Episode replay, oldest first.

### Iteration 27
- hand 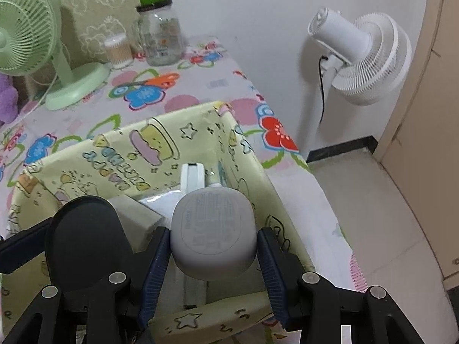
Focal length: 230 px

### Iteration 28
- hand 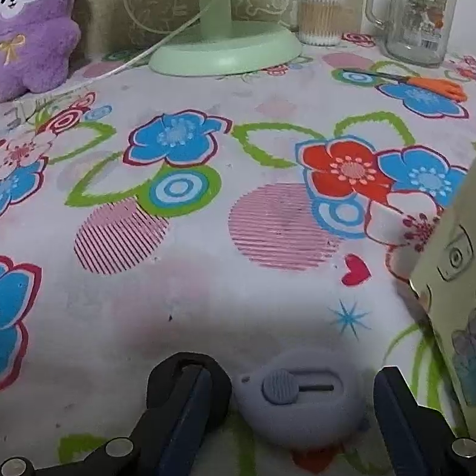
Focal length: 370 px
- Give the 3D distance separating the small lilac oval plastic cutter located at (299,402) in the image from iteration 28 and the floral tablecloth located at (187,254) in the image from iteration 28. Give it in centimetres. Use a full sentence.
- The direct distance between the small lilac oval plastic cutter located at (299,402) in the image from iteration 28 and the floral tablecloth located at (187,254) in the image from iteration 28 works out to 9.0 cm.
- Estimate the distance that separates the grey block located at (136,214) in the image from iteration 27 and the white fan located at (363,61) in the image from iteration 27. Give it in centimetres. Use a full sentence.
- The distance from the grey block located at (136,214) in the image from iteration 27 to the white fan located at (363,61) in the image from iteration 27 is 60.0 cm.
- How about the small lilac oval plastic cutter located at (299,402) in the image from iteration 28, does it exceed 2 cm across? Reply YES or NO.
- YES
